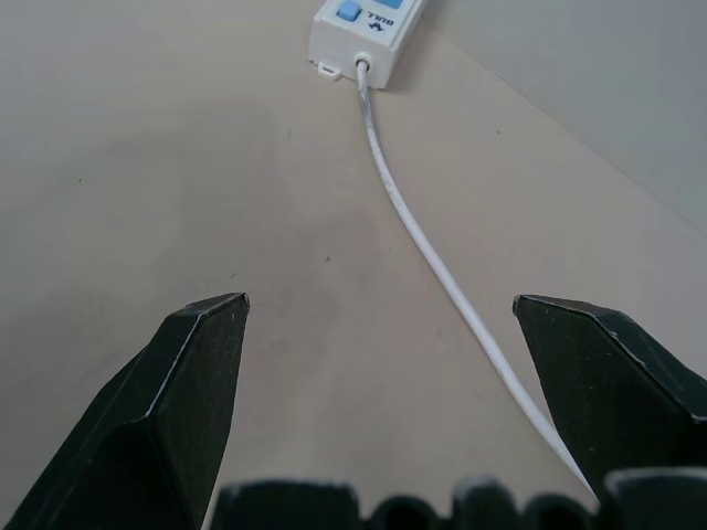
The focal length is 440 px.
Q: Which is nearer in depth, the surface at (331, 95) or the surface at (199, 440)?
A: the surface at (199, 440)
Q: How far away from the viewer does the surface at (692, 222) sit, in cm?
A: 32.4cm
Q: Find which of the surface at (424, 352) and the surface at (653, 364) lies farther from the camera.
A: the surface at (424, 352)
Q: What distance is the surface at (322, 342) from the camera at, in cm?
A: 20.3cm
Q: What depth does the camera see the surface at (150, 255) at, in cm?
A: 20.5cm
